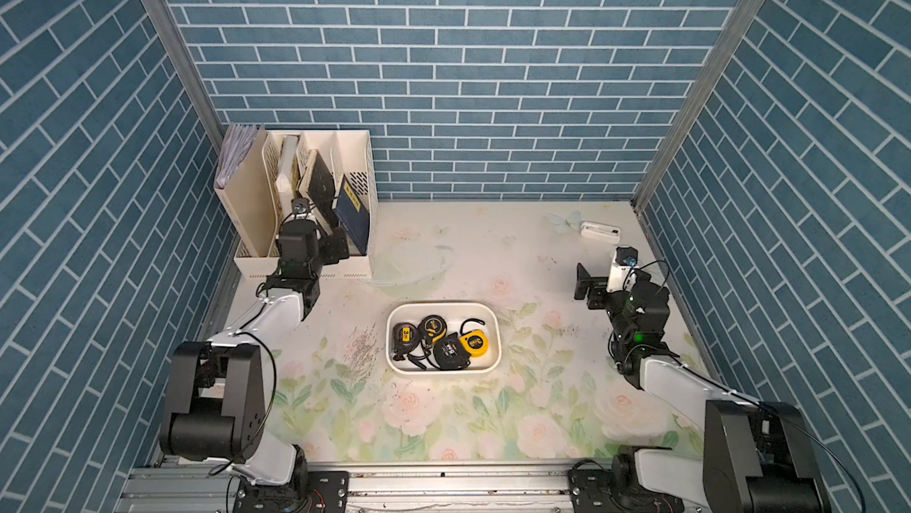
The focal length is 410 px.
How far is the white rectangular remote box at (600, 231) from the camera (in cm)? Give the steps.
Actual size: about 11.5 cm
Opposite edges: (580, 226), (620, 236)
Size in the image = sqrt((620 - 580)^2 + (236 - 226)^2) = 41 px
Depth = focal length * actual size / size in the image = 410 * 11.5 / 41 = 115.0 cm
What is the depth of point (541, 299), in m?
1.03
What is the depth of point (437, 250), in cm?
112.1
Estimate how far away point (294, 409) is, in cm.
85.2
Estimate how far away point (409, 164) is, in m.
1.17
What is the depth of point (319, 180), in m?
1.03
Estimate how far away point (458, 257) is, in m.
1.10
